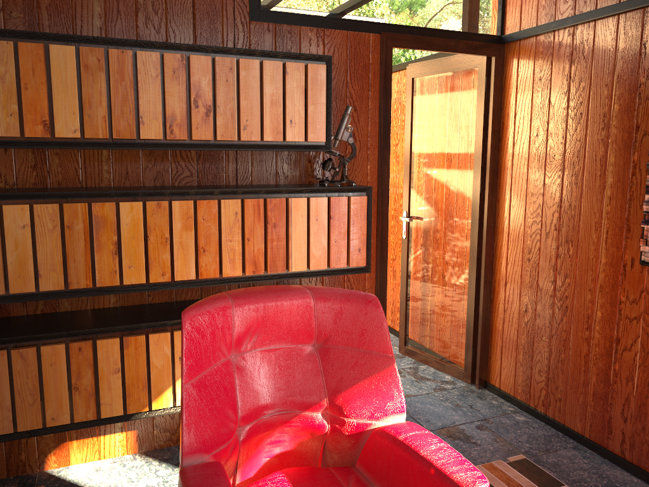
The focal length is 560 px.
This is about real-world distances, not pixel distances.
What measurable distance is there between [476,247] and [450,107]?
838 millimetres

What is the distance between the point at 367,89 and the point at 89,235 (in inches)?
57.2

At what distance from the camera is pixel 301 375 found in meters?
1.60

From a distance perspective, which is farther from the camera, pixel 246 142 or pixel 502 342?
pixel 502 342

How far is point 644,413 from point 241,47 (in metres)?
2.32

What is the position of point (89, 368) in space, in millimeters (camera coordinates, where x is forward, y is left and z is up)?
(2106, 882, -467)

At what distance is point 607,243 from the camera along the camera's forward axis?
97.3 inches

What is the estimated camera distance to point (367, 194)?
249cm

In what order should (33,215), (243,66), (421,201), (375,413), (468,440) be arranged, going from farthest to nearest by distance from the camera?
(421,201) → (468,440) → (243,66) → (33,215) → (375,413)

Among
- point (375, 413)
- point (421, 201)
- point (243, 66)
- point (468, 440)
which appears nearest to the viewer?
point (375, 413)

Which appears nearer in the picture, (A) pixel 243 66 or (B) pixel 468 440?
(A) pixel 243 66

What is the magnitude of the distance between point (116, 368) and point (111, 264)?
1.32 ft

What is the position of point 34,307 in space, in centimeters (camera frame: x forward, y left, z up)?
(229, 118, -26)

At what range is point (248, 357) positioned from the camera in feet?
5.09

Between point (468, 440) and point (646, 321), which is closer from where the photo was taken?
point (646, 321)

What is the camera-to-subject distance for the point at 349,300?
1578 millimetres

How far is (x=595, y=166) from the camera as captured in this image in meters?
2.51

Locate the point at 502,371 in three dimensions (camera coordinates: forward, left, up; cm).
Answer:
(315, -100, -72)

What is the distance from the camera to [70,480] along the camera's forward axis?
233cm

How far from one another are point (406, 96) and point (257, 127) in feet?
5.46

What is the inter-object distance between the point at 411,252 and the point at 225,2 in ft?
6.41

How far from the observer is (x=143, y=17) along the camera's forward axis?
2295 millimetres

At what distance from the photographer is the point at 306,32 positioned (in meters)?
2.57
